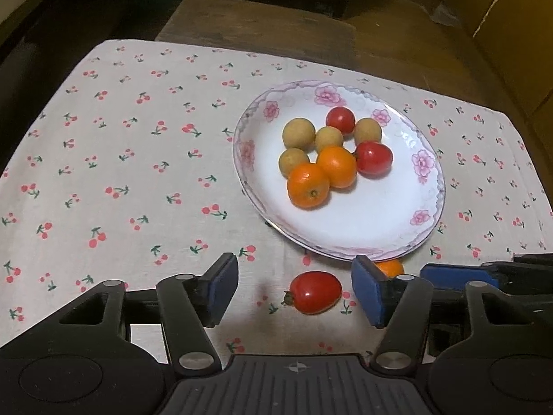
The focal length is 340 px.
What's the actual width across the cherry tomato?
Around 0.036 m, I'd say.
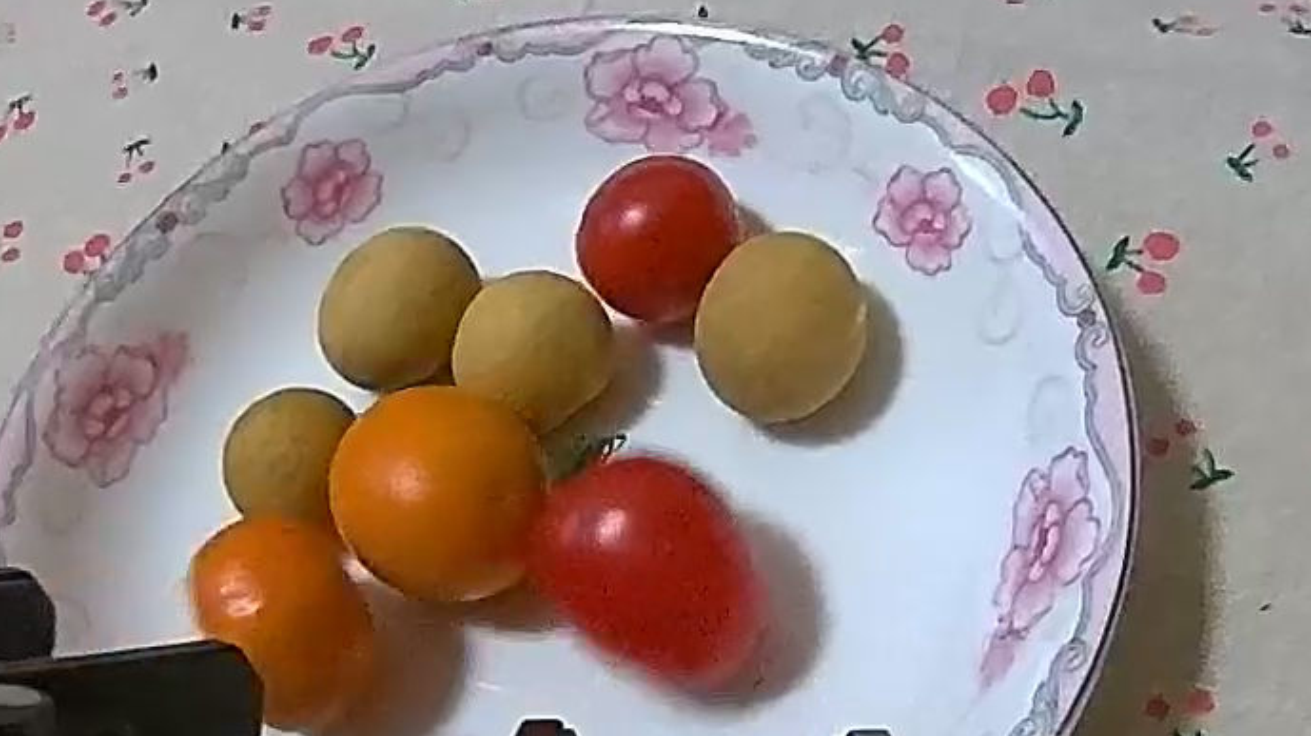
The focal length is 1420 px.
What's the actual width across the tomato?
Around 0.037 m, I'd say.
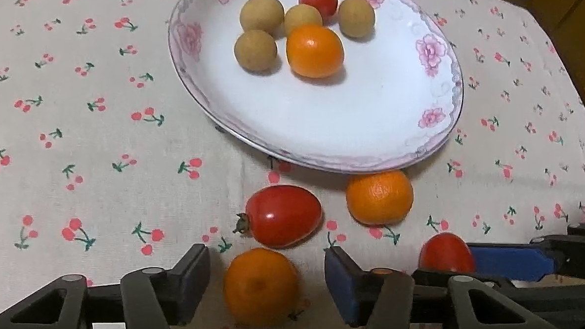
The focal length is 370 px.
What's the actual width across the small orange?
Around 0.034 m, I'd say.
